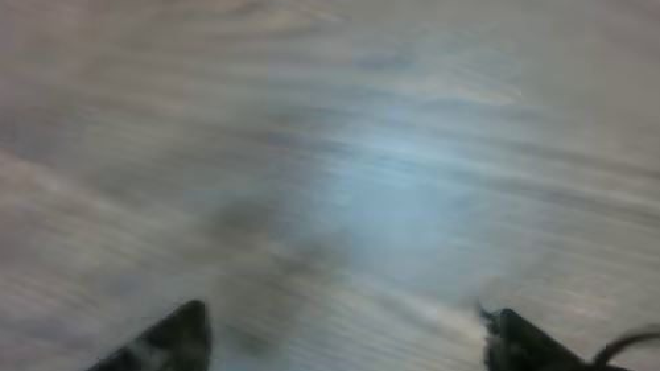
(1) Please report the distance between the lens and the spot at (242,295).
A. 0.413 metres
B. 0.226 metres
C. 0.756 metres
D. 0.123 metres
Solution: B
(2) Can you tell if the spot at (157,363) is closer to the camera than the spot at (433,227)?
A. Yes
B. No
Solution: A
(3) If I'm looking through this camera, how far away is the spot at (262,123)?
A. 0.230 metres
B. 0.385 metres
Solution: A
(4) What is the depth value of the spot at (110,21)?
A. 2.342 metres
B. 0.493 metres
C. 1.074 metres
D. 0.226 metres
Solution: D
(5) How far off is the spot at (380,73) from whoever took this picture?
A. 0.025 metres
B. 0.235 metres
C. 0.052 metres
D. 0.111 metres
Solution: B
(6) From where this photo was taken, how far away is the spot at (246,90)?
A. 0.396 metres
B. 0.133 metres
C. 0.230 metres
Solution: C
(7) Compute the norm of the vector from the spot at (433,227) to the spot at (380,73).
A. 0.144 metres
B. 0.090 metres
Solution: B
